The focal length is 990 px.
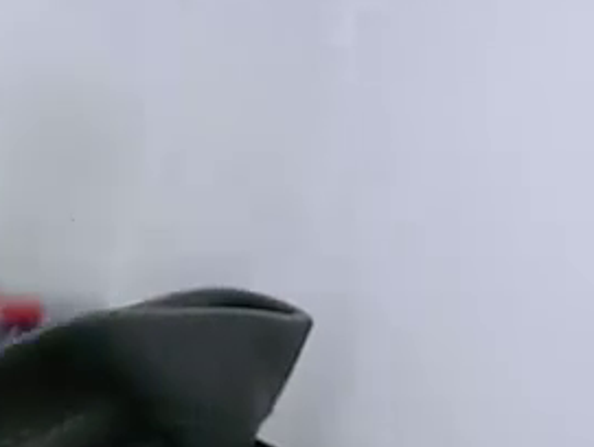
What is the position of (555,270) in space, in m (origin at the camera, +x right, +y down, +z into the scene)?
(0.223, 0.041, 0.863)

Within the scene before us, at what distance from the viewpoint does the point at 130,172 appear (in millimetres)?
1558

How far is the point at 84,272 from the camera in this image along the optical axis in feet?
5.105

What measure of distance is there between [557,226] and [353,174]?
0.355 meters

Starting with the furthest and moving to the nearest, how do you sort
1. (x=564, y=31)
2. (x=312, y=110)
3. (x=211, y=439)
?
(x=312, y=110), (x=564, y=31), (x=211, y=439)

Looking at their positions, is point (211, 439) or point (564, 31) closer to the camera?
point (211, 439)

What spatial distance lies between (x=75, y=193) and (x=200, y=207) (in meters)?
0.208

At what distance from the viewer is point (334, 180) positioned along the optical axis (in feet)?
3.994

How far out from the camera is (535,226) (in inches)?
35.19

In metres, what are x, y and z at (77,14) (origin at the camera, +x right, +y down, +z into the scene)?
(-0.333, -0.318, 1.527)

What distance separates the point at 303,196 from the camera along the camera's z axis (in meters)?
1.275

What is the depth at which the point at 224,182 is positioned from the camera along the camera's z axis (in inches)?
56.77

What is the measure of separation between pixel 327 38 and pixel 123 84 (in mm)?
408

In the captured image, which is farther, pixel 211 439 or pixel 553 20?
pixel 553 20

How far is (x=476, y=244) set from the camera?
96.6 centimetres

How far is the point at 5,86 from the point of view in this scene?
1.515m

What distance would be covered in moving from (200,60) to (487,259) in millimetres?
723

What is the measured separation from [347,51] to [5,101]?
58.0cm

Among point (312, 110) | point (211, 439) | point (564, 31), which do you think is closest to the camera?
point (211, 439)

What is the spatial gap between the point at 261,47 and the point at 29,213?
1.479 ft

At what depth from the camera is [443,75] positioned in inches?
41.39

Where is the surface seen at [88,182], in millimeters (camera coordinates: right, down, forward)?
(-325, -63, 1548)
